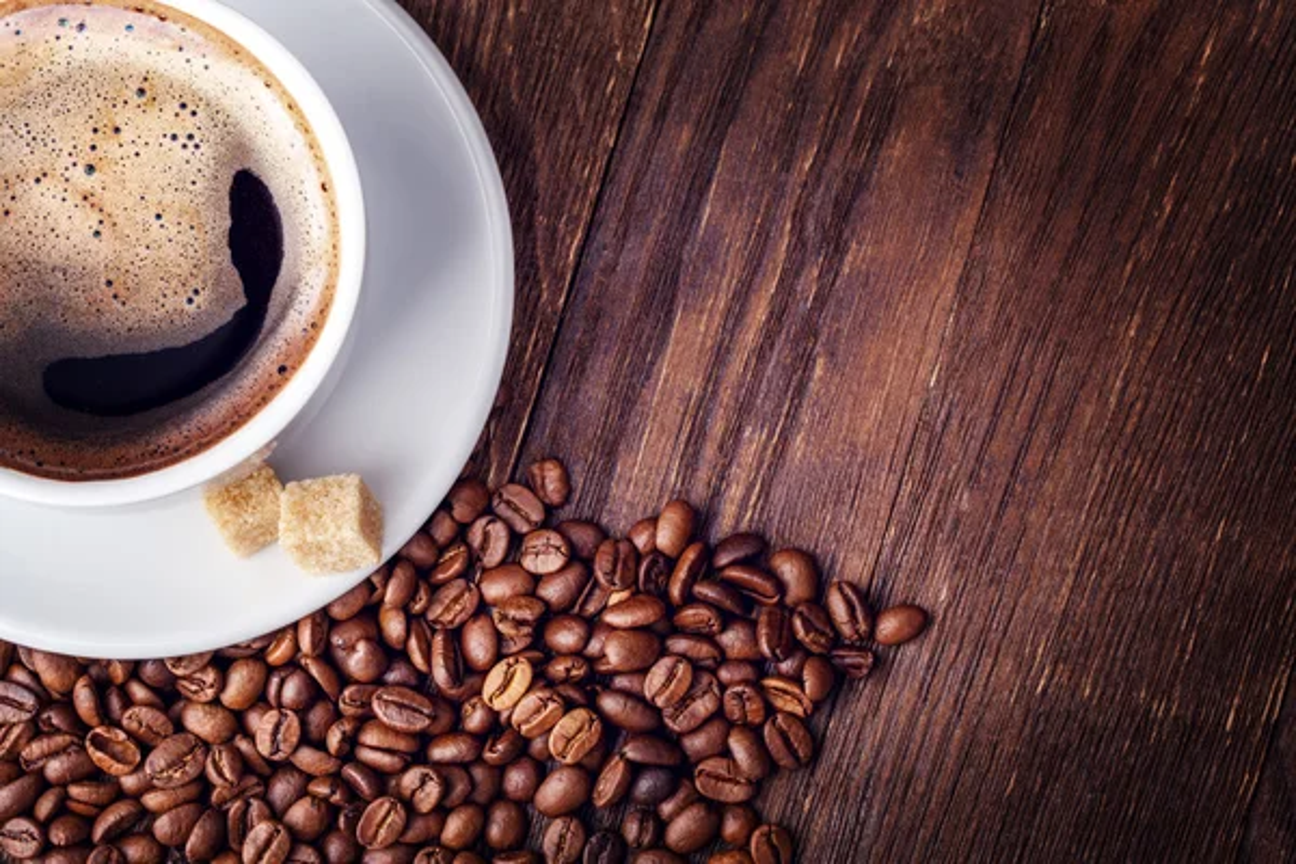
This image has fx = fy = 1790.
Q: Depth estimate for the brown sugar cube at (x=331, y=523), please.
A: about 30.2cm
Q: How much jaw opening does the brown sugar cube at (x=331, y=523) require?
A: about 1.7cm
